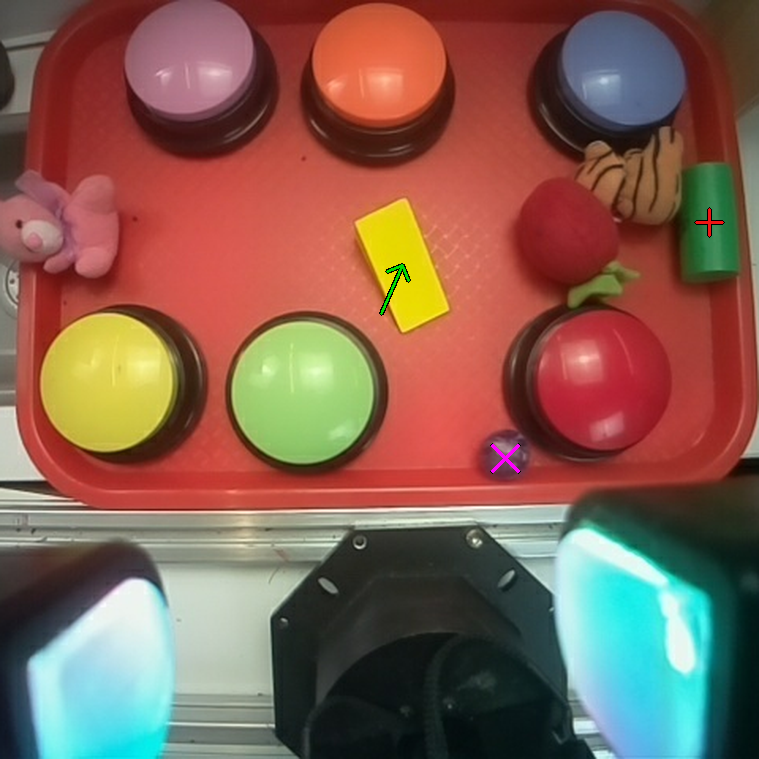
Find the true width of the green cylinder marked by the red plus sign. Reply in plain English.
The width across the green cylinder marked by the red plus sign works out to 1.2 inches.

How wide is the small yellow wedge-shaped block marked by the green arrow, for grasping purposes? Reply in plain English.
The small yellow wedge-shaped block marked by the green arrow measures 1.2 inches across.

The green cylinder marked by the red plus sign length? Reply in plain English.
Measured along its longest side, the green cylinder marked by the red plus sign is about 2.5 inches.

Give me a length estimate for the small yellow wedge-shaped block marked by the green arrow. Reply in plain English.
Based on the photo, the length of the small yellow wedge-shaped block marked by the green arrow is estimated at 2.5 inches.

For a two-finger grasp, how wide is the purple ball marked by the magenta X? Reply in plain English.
The real width of the purple ball marked by the magenta X is roughly 1.0 inches.

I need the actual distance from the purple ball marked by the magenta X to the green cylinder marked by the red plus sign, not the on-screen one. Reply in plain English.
The vector from the purple ball marked by the magenta X to the green cylinder marked by the red plus sign has a length of 6.5 inches.

